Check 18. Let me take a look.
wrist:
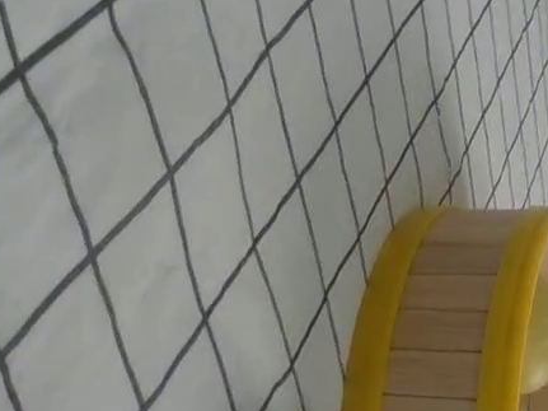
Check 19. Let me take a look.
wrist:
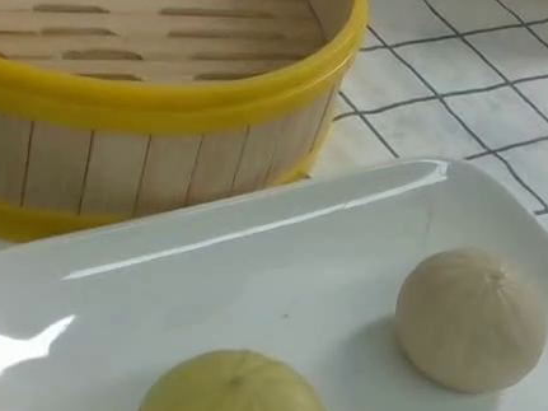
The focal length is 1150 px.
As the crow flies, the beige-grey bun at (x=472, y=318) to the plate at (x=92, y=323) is 5 inches.
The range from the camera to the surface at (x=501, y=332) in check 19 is 14 inches.
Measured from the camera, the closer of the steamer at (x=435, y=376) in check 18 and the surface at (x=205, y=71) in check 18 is the surface at (x=205, y=71) in check 18.
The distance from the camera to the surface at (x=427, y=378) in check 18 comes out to 17 inches.
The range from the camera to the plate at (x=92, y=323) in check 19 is 14 inches.
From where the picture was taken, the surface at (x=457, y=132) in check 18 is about 24 inches away.
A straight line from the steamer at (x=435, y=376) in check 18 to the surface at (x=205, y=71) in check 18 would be 6 inches long.
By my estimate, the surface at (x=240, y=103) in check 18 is 14 inches from the camera.
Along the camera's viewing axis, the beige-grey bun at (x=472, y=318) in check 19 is 14 inches out.
